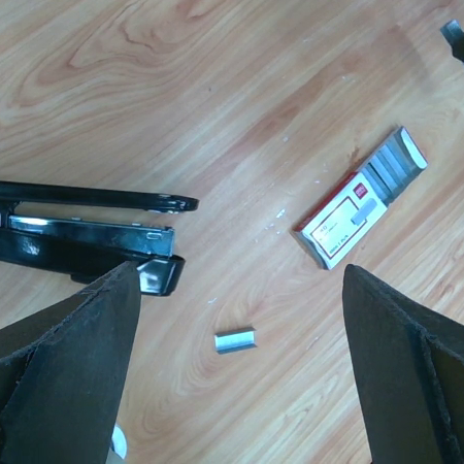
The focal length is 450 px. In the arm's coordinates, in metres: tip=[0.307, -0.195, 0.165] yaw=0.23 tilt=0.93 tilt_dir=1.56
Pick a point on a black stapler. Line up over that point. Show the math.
Black stapler: pixel (41, 232)
Going straight down, the gripper lands at: (172, 248)
Error right in the image ≈ -0.075 m
Error up in the image ≈ 0.009 m
Image right, in the arm's axes = (cos(yaw), sin(yaw)) = (cos(0.23), sin(0.23)) = (0.974, 0.228)
Image up, in the arm's axes = (-sin(yaw), cos(yaw)) = (-0.228, 0.974)
Move = error right * image right + error up * image up = -0.075 * (0.974, 0.228) + 0.009 * (-0.228, 0.974) = (-0.075, -0.008) m
Target = tip + move = (0.307, -0.195) + (-0.075, -0.008) = (0.232, -0.203) m
Length of the move = sqrt((-0.075)^2 + (-0.008)^2) = 0.075 m
Lined up to begin with (within 0.02 m)? 0.075 >= 0.02, so no
